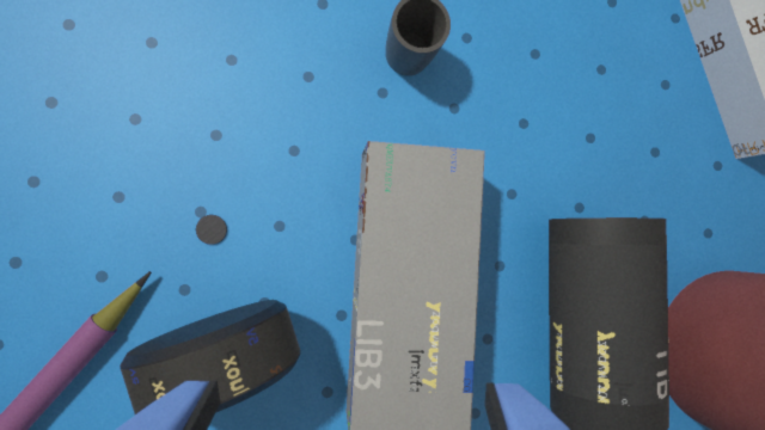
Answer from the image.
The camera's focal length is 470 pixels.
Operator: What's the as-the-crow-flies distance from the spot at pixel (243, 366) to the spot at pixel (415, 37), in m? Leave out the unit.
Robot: 0.224
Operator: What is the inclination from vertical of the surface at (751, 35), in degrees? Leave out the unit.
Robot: 90
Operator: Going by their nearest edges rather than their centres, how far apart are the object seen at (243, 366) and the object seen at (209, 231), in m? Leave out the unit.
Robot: 0.042
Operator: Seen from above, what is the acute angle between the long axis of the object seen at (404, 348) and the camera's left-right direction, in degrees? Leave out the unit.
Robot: 87
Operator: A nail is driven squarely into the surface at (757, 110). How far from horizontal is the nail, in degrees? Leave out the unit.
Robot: 0
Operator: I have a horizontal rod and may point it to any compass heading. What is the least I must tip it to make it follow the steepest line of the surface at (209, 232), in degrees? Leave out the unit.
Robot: 0
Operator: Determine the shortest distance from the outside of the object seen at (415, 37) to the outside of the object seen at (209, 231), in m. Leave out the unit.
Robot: 0.145
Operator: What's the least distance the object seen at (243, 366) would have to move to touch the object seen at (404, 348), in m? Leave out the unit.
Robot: 0.029
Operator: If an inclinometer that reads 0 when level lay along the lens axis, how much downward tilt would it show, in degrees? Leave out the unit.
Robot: 83
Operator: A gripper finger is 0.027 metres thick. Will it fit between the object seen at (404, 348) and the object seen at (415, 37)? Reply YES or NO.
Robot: YES
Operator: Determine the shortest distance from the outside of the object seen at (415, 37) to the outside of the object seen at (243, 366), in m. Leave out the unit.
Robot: 0.158
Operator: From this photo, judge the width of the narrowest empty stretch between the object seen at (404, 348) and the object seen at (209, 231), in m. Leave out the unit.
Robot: 0.081
